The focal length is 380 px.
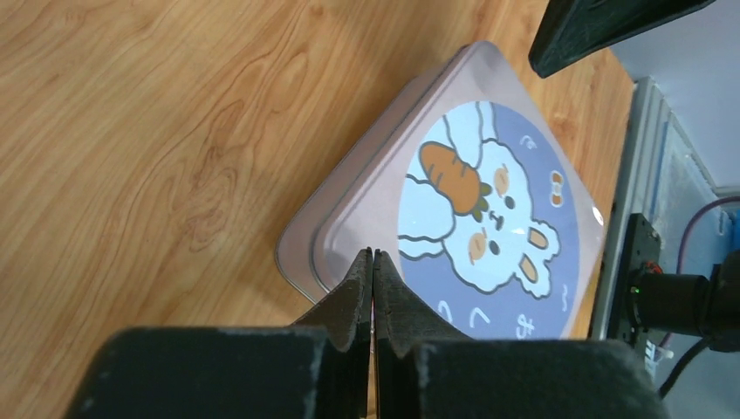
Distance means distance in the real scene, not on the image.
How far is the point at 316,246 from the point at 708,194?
72.8 centimetres

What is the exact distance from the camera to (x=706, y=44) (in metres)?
0.460

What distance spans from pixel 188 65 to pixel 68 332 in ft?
0.432

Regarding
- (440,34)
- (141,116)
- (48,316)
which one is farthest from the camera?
(440,34)

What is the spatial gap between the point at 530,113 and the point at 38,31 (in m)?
0.260

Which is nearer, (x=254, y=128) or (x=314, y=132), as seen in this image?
(x=254, y=128)

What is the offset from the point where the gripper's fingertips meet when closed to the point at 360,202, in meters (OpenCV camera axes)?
(-0.006, -0.022, 0.019)

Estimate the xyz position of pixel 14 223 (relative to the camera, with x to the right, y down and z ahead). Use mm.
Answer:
(-143, 4, 147)

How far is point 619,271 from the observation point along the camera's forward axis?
426mm

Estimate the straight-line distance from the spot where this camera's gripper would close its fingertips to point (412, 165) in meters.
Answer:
0.059

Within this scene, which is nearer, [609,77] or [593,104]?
[593,104]

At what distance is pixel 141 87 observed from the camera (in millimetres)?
176

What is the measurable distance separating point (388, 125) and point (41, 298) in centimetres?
17.4

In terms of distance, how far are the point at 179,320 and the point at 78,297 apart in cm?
4.1

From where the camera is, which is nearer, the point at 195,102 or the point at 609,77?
the point at 195,102

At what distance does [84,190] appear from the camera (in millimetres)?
160

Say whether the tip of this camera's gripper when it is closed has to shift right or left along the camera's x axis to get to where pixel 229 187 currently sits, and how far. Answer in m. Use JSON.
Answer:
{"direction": "left", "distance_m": 0.075}

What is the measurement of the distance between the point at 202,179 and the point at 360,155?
0.081m

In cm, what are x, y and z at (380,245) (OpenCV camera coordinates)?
(0.2, 1.5, 17.3)

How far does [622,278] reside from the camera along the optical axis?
0.420 m

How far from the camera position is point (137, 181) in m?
0.172

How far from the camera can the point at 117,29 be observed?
172 millimetres

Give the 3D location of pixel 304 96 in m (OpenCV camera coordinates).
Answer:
(-0.042, -0.069, 0.223)

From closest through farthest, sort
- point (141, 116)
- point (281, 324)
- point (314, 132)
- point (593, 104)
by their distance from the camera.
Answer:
point (141, 116) → point (281, 324) → point (314, 132) → point (593, 104)

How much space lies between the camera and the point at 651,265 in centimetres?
44.4

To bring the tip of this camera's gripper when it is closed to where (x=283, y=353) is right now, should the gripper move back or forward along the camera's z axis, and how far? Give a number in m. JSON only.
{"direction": "back", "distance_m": 0.116}

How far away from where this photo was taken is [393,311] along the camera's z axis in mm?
86
